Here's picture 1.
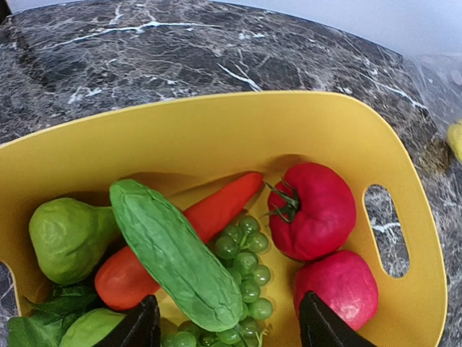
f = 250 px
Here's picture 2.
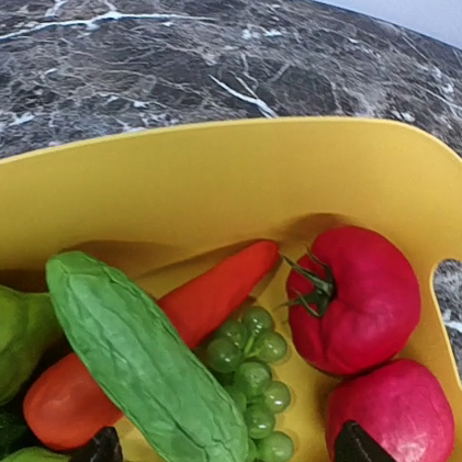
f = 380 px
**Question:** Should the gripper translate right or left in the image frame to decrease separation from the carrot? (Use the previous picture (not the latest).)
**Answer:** Left.

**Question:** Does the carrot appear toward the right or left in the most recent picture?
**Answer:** Left.

